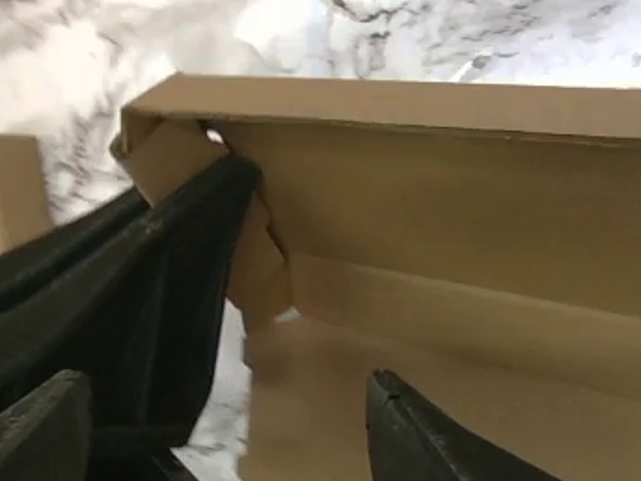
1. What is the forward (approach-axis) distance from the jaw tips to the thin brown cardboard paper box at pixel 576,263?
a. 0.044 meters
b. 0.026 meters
a.
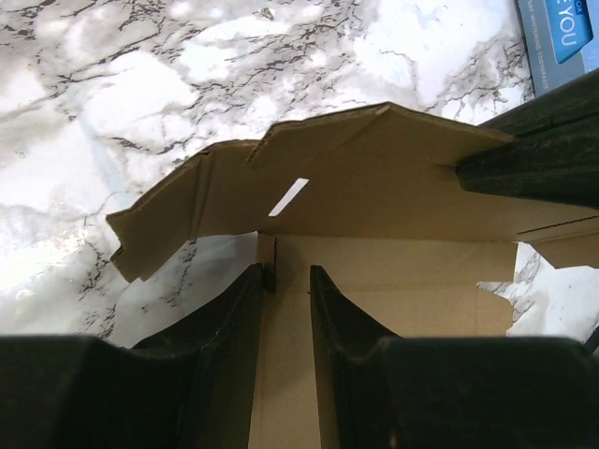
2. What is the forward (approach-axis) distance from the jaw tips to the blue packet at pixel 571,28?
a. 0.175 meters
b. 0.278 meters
a.
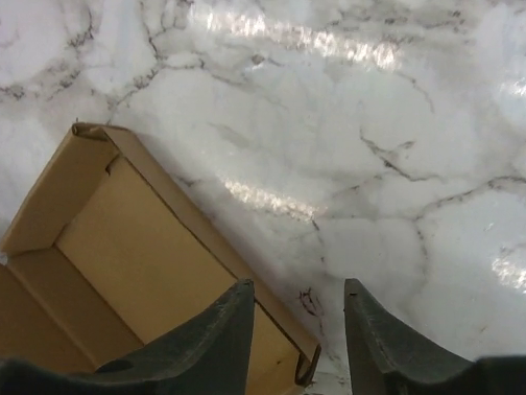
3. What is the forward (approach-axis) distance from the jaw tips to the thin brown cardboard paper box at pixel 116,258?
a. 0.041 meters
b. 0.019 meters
a.
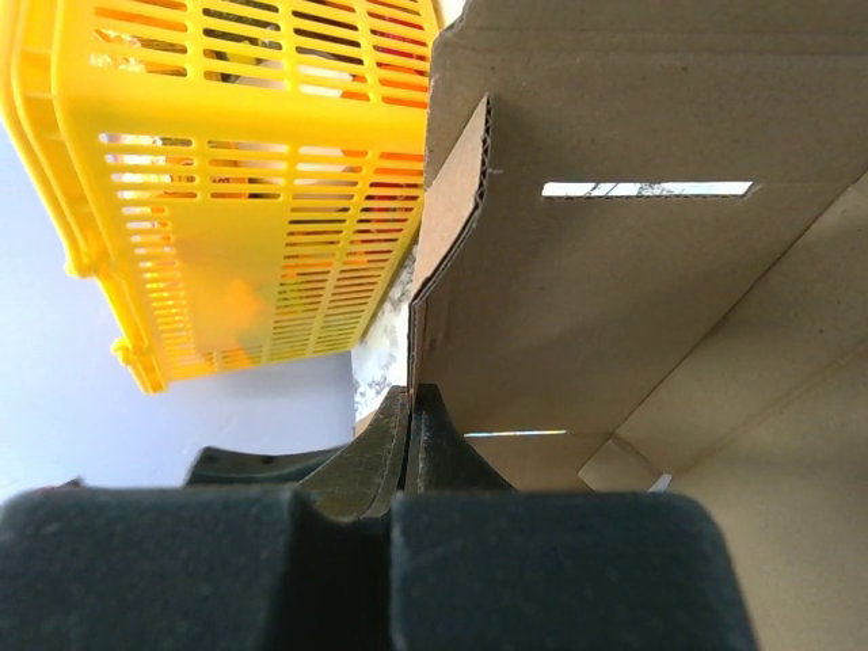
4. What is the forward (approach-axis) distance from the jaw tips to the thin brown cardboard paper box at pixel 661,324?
0.018 meters
